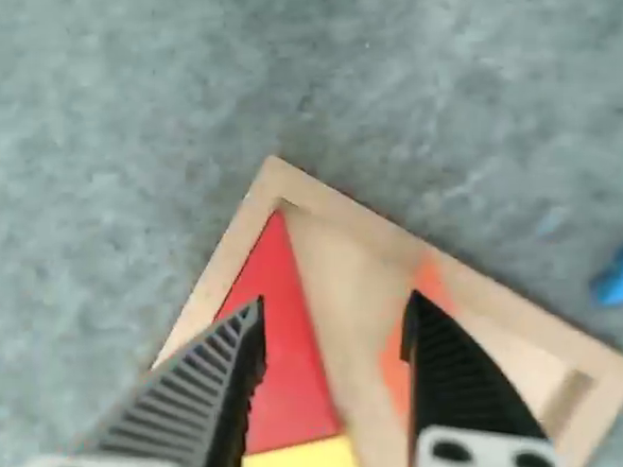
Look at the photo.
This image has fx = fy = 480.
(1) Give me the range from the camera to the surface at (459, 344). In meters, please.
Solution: The camera is 0.102 meters from the surface at (459, 344).
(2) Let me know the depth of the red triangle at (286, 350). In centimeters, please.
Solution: Somewhere near 14.5 centimeters.
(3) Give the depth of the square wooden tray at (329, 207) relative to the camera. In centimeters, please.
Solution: Somewhere near 14.1 centimeters.
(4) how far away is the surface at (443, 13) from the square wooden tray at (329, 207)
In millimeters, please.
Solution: ~66 millimeters
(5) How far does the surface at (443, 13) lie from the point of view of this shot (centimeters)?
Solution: It's 14.1 centimeters away.
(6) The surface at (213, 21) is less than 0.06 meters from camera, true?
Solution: no
